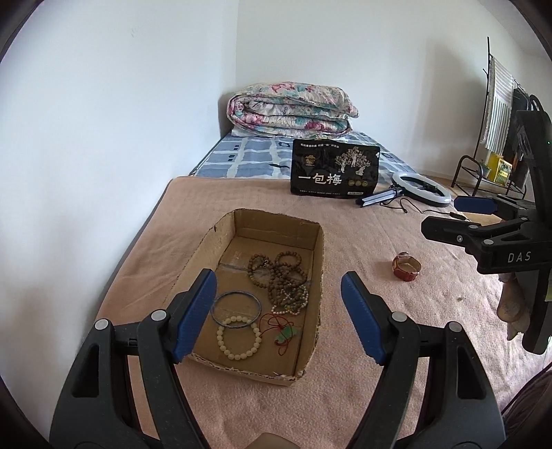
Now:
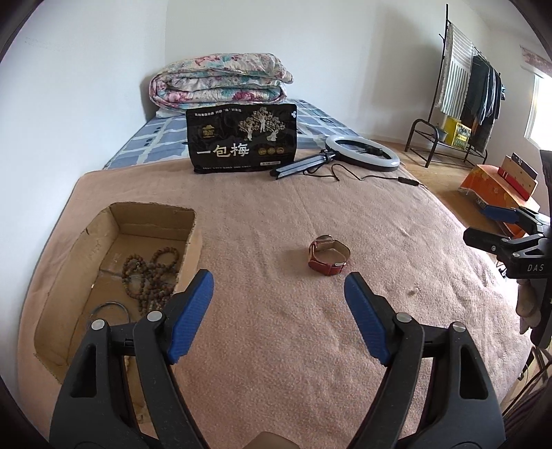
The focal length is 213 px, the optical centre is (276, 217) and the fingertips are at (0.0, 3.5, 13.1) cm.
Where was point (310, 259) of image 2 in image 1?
[395, 268]
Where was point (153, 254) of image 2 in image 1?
[277, 255]
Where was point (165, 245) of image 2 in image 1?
[286, 249]
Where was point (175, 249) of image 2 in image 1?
[296, 253]
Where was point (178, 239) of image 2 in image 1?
[294, 245]
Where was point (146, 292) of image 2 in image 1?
[277, 283]
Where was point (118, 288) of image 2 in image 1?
[243, 280]
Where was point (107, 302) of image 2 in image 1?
[232, 291]
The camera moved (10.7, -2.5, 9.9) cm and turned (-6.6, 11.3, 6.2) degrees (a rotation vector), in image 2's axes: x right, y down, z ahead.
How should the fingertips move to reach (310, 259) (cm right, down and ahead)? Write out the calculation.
In image 1: (395, 268)
Lens distortion: too large to triangulate
Depth ≈ 28.5 cm
Right of the camera = (x - centre x) × depth / focal length = (310 - 276) × 28.5 / 213 = 4.5 cm
Down from the camera = (y - centre y) × depth / focal length = (259 - 217) × 28.5 / 213 = 5.6 cm
Offset = (right, down, depth) - fingertips = (4.5, 5.6, 28.5) - (0.0, 3.5, 13.1) = (4.5, 2.1, 15.4) cm
Between the fingers? no
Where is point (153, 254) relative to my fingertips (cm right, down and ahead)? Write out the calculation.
In image 1: (277, 255)
Lens distortion: too large to triangulate
Depth ≈ 26.0 cm
Right of the camera ≈ -17.3 cm
Down from the camera ≈ 5.2 cm
Offset = (right, down, depth) - fingertips = (-17.3, 5.2, 26.0) - (0.0, 3.5, 13.1) = (-17.3, 1.7, 12.9) cm
Between the fingers? no
